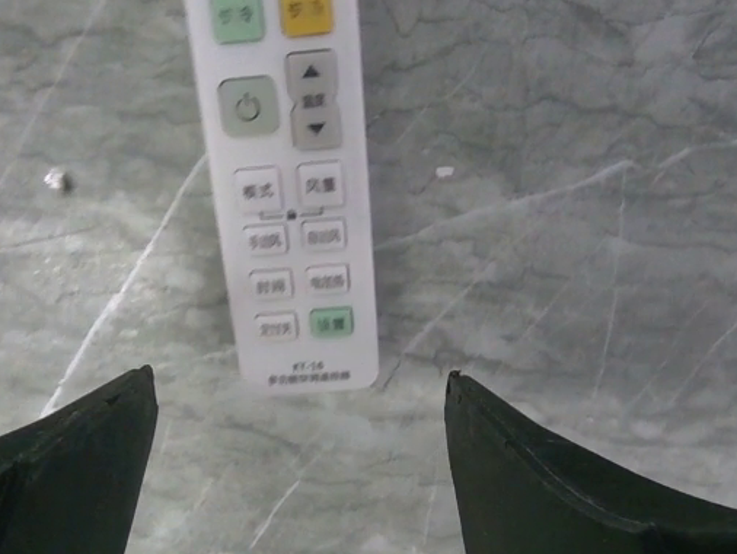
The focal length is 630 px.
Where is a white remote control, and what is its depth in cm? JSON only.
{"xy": [270, 9], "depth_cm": 12.8}
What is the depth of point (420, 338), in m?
0.177
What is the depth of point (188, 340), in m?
0.178
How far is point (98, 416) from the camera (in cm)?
11.2
